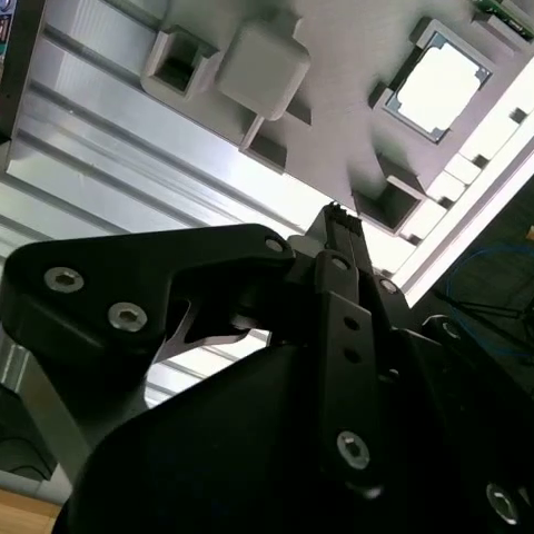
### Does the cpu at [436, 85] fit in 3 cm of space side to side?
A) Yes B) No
B

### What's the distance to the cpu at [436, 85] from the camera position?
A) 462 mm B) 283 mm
B

